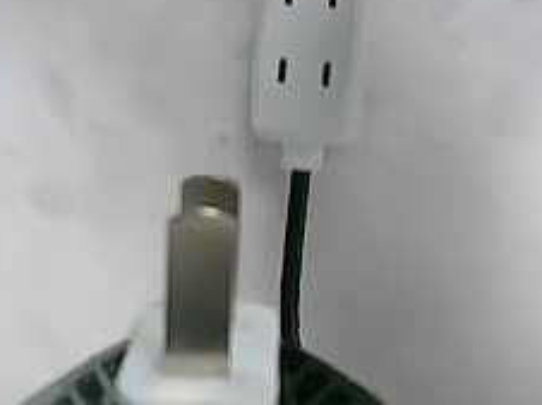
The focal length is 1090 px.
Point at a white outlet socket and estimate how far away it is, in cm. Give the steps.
Position in the image: (305, 56)
Edges: (253, 65), (356, 68)
Span in pixels = sqrt((356 - 253)**2 + (68 - 65)**2) = 103 px
Actual span ~ 2.8 cm
Depth = focal length * actual span / span in pixels = 1090 * 2.8 / 103 = 29.6 cm
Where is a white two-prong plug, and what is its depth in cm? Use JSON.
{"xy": [195, 348], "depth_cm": 11.3}
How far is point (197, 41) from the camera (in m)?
0.302
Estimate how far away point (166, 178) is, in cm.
30.0
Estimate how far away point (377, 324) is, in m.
0.294
